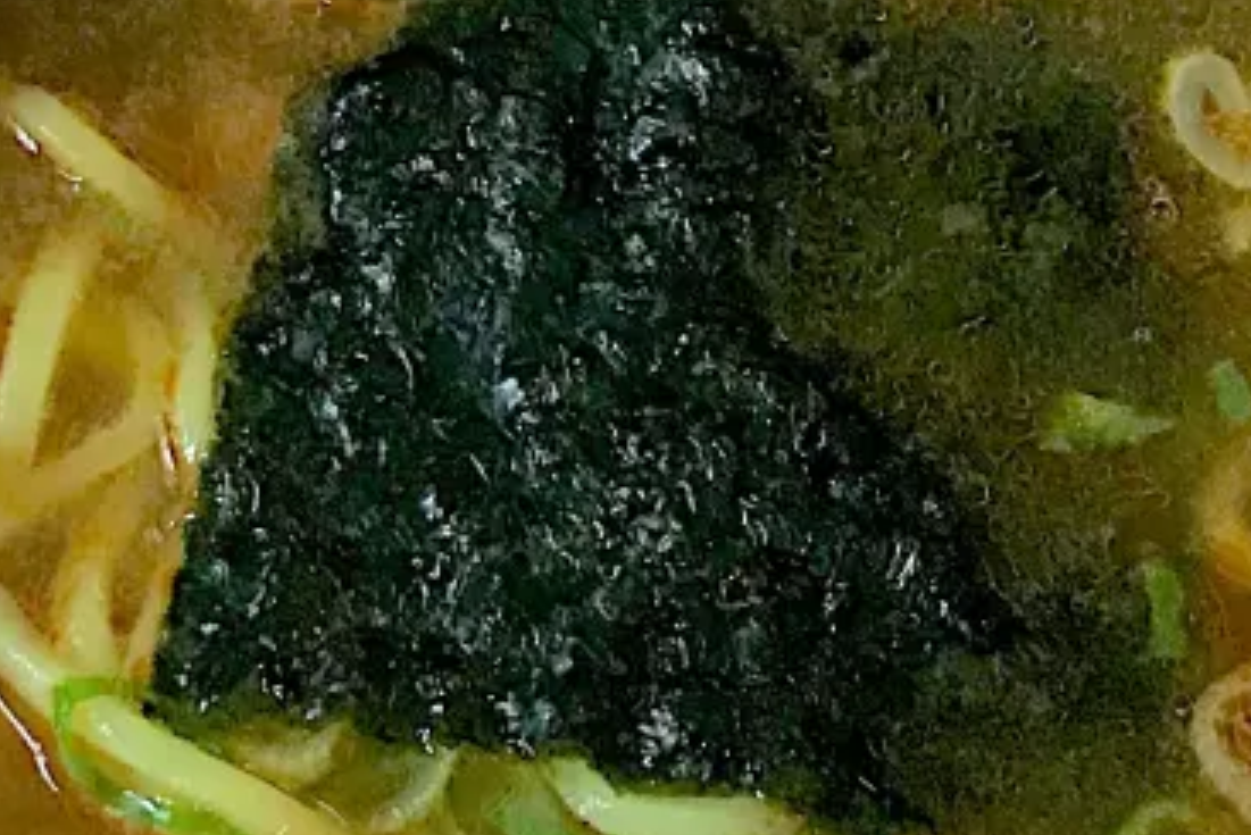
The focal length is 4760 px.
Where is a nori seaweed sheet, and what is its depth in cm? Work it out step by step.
Location: (669, 373)
Edge pixels: (288, 134), (1153, 673)
Size in the image = sqrt((1153 - 288)^2 + (673 - 134)^2) = 1019 px
Physical size: about 6.8 cm
Depth = focal length * physical size / size in the image = 4760 * 6.8 / 1019 = 31.8 cm
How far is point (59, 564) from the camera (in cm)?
31.3
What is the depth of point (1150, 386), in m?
0.325
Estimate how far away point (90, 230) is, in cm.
31.9
